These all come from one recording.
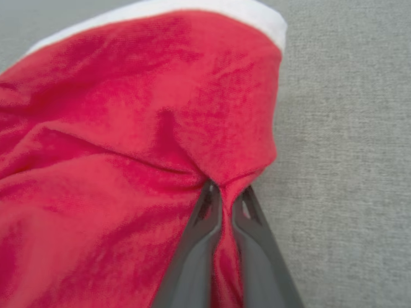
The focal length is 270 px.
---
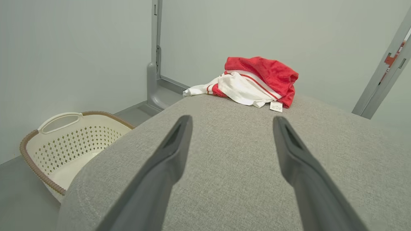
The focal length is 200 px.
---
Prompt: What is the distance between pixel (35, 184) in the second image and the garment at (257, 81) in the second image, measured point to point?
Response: I get 64.6 cm.

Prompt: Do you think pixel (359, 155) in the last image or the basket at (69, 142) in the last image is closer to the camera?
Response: Closer: pixel (359, 155) in the last image

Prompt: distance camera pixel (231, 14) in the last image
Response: Its depth is about 82.2 cm.

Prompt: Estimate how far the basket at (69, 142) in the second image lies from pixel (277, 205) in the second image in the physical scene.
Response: That's roughly 65.1 cm.

